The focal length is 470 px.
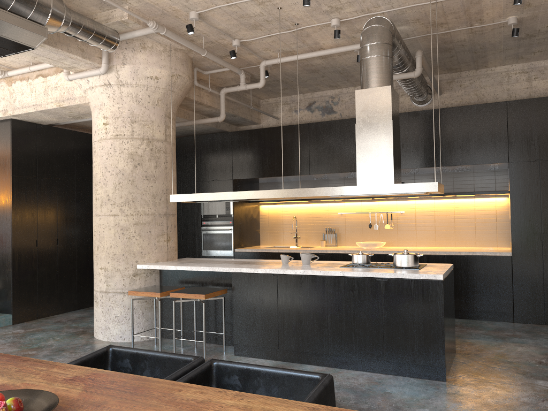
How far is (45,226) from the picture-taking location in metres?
7.43

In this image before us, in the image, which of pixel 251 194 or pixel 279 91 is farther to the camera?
pixel 279 91

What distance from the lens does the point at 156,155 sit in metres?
6.02

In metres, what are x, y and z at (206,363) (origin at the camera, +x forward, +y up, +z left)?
(2.48, -0.83, 0.35)

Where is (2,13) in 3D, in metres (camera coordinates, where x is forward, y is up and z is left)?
(3.84, 1.55, 2.19)

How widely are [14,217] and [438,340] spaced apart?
6.03m

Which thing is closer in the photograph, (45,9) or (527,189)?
(45,9)

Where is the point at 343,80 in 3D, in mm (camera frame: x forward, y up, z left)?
(8078, 2127, -1189)

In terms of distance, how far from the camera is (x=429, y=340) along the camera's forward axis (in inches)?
168

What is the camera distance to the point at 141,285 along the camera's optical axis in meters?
5.86

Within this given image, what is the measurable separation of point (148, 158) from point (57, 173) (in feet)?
8.45

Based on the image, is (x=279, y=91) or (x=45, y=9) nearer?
(x=45, y=9)

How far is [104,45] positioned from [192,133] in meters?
4.34

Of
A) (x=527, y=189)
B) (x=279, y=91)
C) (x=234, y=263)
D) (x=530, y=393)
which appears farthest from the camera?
(x=279, y=91)

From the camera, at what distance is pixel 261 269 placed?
16.4 feet

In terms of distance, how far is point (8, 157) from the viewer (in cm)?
698

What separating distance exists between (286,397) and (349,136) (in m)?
5.63

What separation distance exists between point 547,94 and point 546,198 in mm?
1901

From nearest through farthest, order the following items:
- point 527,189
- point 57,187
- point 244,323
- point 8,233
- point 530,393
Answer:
point 530,393 → point 244,323 → point 527,189 → point 8,233 → point 57,187

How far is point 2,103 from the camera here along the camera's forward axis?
6852mm

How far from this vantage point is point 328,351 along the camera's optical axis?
467 centimetres

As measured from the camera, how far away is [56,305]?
7584 millimetres

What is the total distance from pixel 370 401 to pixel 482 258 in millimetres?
3613
